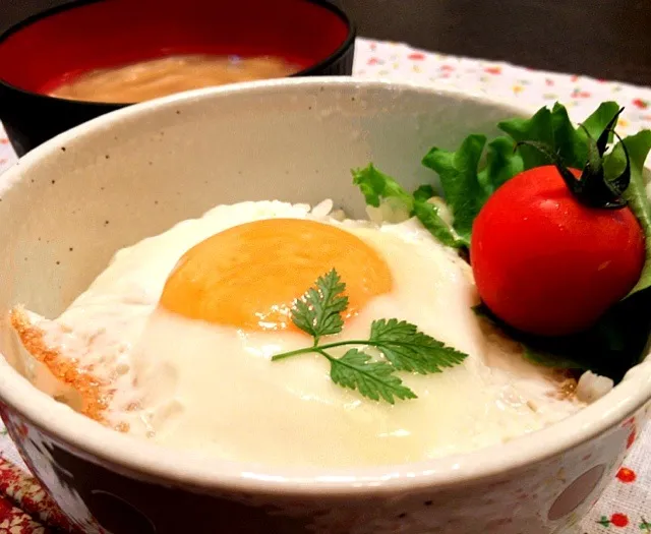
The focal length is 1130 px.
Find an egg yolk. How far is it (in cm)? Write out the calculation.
Location: (271, 272)
Edge pixels: (163, 290), (380, 257)
Size in the image = √((380 - 163)² + (290 - 257)²) = 219 px
Physical size ≈ 4.3 cm
Depth = focal length · physical size / size in the image = 1130 · 4.3 / 219 = 22.2 cm
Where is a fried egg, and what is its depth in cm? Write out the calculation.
Location: (231, 332)
Edge pixels: (15, 319), (573, 380)
Size in the image = √((573 - 15)² + (380 - 319)²) = 561 px
Physical size ≈ 10.5 cm
Depth = focal length · physical size / size in the image = 1130 · 10.5 / 561 = 21.1 cm
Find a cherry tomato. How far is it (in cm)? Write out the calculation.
Location: (551, 254)
Edge pixels: (472, 232), (637, 281)
Size in the image = √((637 - 472)² + (281 - 232)²) = 172 px
Physical size ≈ 3.2 cm
Depth = focal length · physical size / size in the image = 1130 · 3.2 / 172 = 21.0 cm
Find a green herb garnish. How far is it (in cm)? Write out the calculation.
Location: (381, 340)
Edge pixels: (292, 309), (440, 370)
Size in the image = √((440 - 292)² + (370 - 309)²) = 160 px
Physical size ≈ 2.9 cm
Depth = focal length · physical size / size in the image = 1130 · 2.9 / 160 = 20.5 cm
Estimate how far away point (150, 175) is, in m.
0.253
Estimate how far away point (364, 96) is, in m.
0.256
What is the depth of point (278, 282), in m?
0.216
